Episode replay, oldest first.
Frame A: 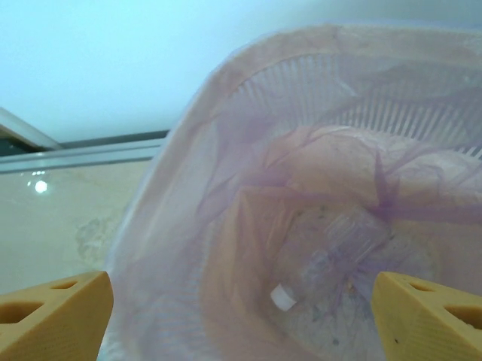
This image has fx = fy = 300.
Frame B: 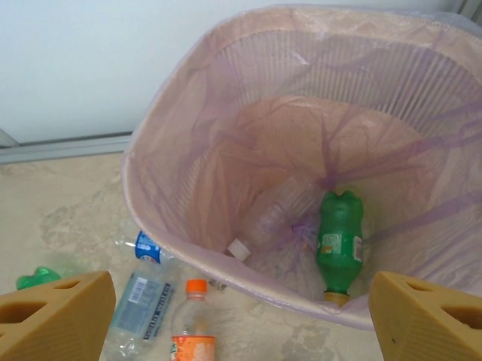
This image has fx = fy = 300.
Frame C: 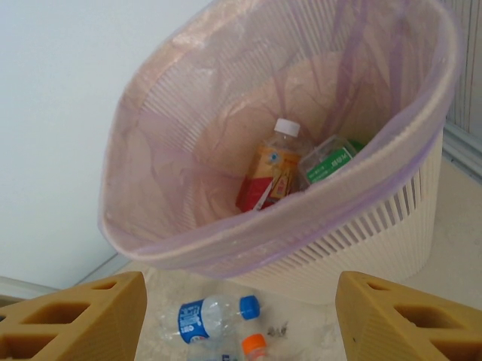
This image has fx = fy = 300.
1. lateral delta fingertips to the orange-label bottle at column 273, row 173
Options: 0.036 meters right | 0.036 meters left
0.036 meters right
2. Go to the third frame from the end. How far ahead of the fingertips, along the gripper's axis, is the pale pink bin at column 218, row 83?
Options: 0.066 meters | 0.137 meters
0.137 meters
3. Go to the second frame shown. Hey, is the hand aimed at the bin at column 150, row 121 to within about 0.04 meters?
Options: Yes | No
No
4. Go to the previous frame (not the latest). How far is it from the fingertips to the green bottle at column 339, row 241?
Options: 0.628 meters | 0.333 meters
0.333 meters
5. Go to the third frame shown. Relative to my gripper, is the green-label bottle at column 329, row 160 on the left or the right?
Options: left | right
right
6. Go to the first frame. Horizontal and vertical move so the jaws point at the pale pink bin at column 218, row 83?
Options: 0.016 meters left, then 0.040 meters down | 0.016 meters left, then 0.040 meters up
0.016 meters left, then 0.040 meters up
